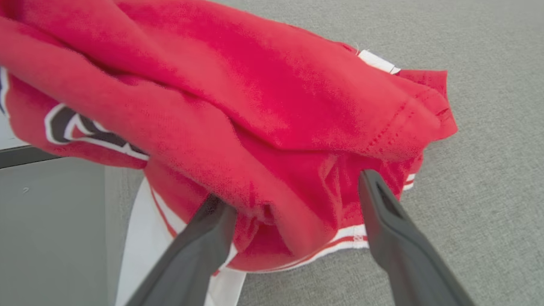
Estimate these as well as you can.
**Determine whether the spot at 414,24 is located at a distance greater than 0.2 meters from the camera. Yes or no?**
yes

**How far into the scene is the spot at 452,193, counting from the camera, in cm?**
about 20.0 centimeters

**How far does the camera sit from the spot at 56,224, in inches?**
about 19.0 inches

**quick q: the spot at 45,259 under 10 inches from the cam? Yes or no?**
no

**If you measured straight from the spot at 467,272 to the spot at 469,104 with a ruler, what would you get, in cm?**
about 15.0 centimeters

